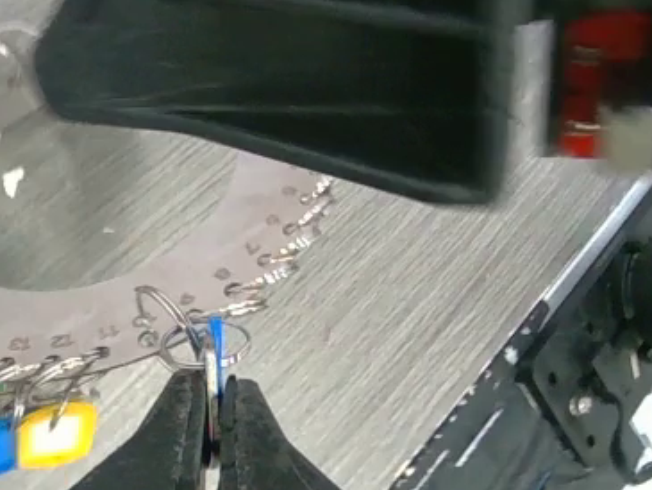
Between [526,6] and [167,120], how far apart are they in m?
0.057

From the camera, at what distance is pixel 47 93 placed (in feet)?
0.405

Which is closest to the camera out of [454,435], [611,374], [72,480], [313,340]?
[72,480]

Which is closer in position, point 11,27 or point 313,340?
point 11,27

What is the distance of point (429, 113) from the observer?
0.109 meters

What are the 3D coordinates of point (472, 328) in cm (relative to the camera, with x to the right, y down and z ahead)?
(6.7, 3.9, 37.3)

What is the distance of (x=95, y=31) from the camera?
4.50 inches

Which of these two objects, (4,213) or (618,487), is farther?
(618,487)

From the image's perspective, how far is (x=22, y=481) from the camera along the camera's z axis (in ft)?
0.783

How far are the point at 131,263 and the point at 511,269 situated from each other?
201 millimetres

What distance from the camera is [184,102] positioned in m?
0.120

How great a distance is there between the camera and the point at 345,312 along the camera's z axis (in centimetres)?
32.9

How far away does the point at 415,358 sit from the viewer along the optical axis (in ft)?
1.144

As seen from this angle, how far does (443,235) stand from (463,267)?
1.8 cm

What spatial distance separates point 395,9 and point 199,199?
8.04 inches

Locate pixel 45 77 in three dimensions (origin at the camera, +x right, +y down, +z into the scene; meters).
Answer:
(-0.045, -0.027, 0.121)

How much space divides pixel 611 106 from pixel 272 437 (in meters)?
0.059

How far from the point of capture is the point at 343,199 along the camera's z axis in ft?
1.110

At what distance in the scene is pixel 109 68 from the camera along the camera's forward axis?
11.8 cm

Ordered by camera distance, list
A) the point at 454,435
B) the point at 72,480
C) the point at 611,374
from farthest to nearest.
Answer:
the point at 611,374 → the point at 454,435 → the point at 72,480

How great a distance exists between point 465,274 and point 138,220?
0.545 feet

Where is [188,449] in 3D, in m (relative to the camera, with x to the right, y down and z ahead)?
(-0.018, 0.027, 0.098)

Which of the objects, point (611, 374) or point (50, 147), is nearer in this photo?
point (50, 147)
